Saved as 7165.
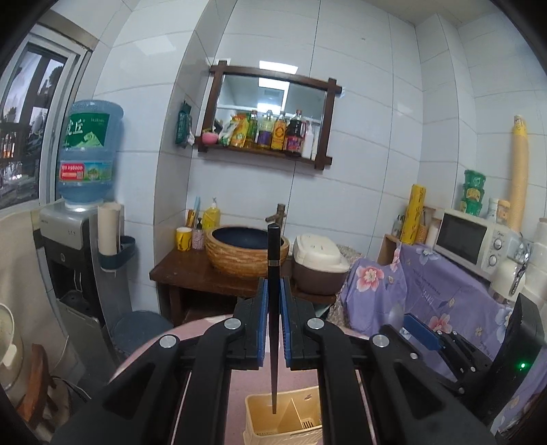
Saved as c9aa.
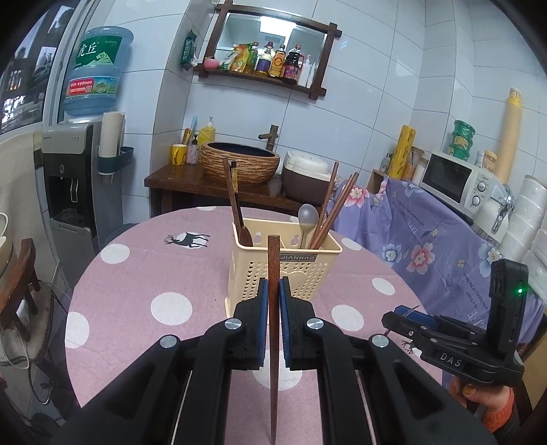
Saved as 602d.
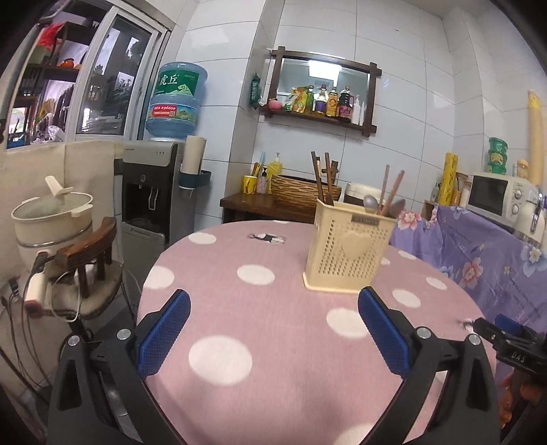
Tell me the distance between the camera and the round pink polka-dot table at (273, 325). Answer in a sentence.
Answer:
It's about 265 mm away.
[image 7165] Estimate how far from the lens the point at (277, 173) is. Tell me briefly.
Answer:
Approximately 1146 mm.
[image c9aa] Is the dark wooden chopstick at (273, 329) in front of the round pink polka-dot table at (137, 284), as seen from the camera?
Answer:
yes
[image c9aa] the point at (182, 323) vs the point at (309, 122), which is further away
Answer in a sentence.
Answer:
The point at (309, 122) is further.
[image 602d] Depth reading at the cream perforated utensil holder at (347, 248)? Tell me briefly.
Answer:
Estimated at 336 mm.
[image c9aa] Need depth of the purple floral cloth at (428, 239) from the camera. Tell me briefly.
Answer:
770 mm or so.
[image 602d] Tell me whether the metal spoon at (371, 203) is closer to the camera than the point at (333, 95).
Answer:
yes
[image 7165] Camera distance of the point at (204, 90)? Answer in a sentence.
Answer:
The depth is 963 mm.
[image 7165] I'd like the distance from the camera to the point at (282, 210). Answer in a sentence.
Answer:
The point at (282, 210) sits about 1113 mm away.
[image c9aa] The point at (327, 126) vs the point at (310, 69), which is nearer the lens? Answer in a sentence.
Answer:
Pretty sure it's the point at (310, 69).
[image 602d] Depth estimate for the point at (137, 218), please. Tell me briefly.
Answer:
Around 899 mm.
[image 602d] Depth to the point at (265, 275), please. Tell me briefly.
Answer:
About 392 mm.
